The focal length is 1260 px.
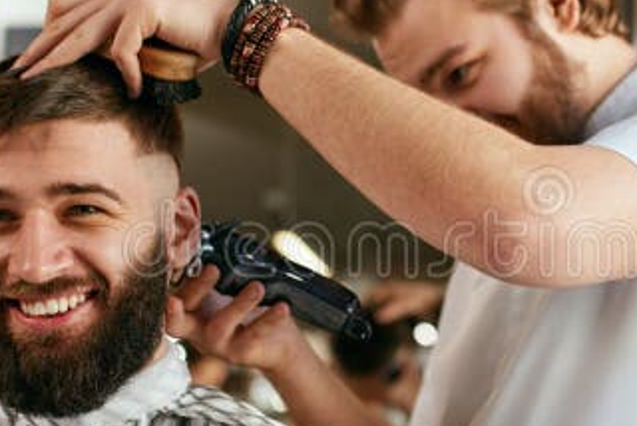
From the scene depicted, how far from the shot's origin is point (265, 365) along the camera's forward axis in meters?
1.58

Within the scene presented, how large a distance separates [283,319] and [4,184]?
0.38 m

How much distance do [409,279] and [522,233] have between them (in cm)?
203

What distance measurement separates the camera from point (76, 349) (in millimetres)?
1398

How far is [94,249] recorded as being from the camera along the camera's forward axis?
1408 millimetres

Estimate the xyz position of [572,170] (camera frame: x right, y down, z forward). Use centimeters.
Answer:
(23, -4, 111)

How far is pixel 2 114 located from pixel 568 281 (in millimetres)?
668

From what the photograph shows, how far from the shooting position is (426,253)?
2.74m

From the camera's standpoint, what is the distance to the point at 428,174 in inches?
43.8

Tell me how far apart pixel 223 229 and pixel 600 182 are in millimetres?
576

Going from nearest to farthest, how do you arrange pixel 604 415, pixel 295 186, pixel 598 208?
pixel 598 208 < pixel 604 415 < pixel 295 186

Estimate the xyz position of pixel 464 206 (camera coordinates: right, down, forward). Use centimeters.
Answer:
(13, -1, 110)

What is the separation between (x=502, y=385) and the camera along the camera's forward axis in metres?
1.45

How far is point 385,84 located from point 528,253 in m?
0.21

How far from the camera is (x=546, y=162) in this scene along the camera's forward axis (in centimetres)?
111

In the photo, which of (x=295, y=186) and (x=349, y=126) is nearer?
(x=349, y=126)

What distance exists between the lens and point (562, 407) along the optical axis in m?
1.38

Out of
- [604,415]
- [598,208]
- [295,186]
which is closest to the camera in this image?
[598,208]

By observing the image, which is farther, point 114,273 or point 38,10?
point 38,10

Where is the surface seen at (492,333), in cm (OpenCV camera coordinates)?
(22, 15, 155)

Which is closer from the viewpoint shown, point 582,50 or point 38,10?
point 582,50

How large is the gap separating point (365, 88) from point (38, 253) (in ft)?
1.41

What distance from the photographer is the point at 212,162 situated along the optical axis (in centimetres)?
334
